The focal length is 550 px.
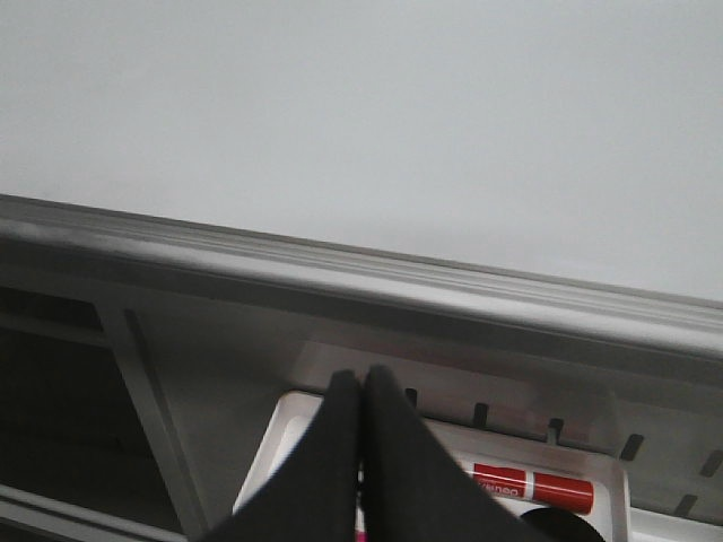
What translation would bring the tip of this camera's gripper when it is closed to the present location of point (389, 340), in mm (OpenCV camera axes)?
(10, 7, 149)

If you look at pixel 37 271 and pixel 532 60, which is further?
pixel 37 271

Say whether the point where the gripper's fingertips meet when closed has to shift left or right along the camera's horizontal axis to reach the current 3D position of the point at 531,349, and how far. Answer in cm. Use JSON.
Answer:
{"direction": "right", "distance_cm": 6.2}

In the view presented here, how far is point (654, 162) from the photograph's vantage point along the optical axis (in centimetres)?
19.9

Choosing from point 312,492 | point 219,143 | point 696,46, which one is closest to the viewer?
point 312,492

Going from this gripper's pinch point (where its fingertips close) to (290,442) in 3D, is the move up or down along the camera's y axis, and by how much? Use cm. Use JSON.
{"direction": "down", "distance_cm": 7.3}

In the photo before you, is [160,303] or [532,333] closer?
[532,333]

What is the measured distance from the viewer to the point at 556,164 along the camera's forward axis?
0.674ft

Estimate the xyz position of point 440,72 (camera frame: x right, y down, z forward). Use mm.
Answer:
(29, -73, 216)

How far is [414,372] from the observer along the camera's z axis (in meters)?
0.30

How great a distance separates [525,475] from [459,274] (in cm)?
15.2

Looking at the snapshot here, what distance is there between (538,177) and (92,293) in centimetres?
22.2

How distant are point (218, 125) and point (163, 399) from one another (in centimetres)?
21.7

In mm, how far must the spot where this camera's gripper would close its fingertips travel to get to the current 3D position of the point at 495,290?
102

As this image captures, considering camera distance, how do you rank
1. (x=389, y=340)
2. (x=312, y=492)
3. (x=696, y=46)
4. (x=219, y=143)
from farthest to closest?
(x=389, y=340)
(x=219, y=143)
(x=696, y=46)
(x=312, y=492)

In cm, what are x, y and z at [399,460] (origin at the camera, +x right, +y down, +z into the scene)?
(0.5, 2.9, 7.9)

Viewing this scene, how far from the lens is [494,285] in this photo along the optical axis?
0.678ft

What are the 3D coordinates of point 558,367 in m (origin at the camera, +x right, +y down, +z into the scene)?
(0.076, 0.043, 0.219)

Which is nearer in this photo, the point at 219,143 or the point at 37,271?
the point at 219,143

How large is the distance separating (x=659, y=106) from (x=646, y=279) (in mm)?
62

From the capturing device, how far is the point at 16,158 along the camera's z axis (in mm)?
255

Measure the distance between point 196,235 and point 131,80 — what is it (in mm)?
75

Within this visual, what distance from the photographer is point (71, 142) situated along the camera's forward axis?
249 millimetres

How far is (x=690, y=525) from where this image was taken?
12.03 inches

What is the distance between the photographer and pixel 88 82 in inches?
9.78

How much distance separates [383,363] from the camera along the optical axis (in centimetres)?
30.3

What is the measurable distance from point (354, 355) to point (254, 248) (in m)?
0.10
